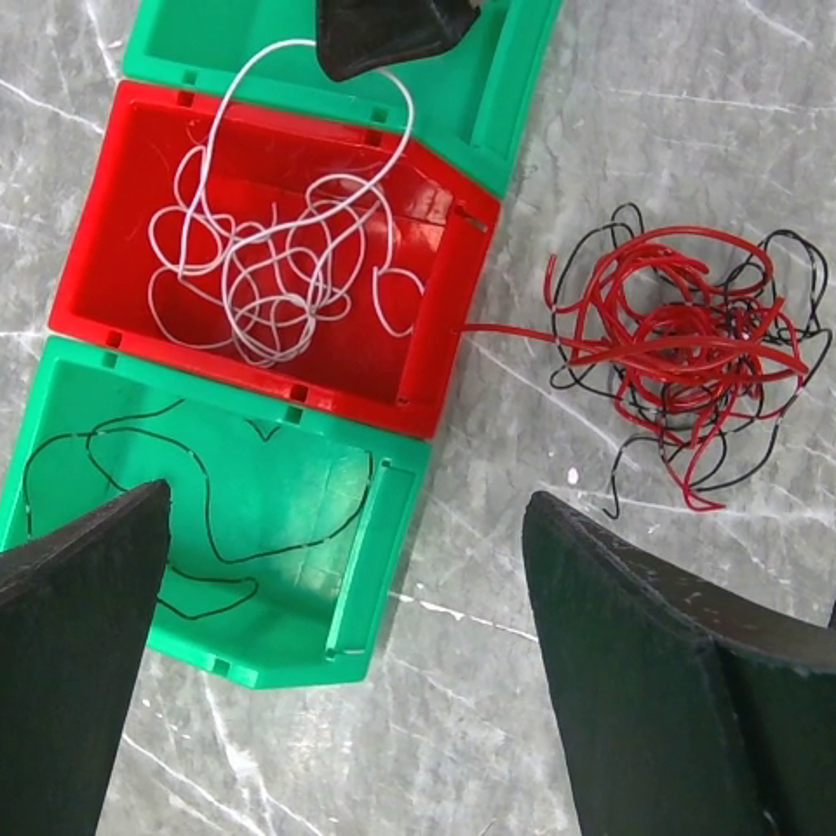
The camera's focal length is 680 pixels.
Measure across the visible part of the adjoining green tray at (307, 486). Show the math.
Actual size ≈ 18.2 cm
Opposite edges: (10, 469), (391, 580)
Apparent size = √((391 − 10)² + (580 − 469)²) = 397 px
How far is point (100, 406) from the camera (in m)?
0.34
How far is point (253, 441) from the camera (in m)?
0.37
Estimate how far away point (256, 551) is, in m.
0.37
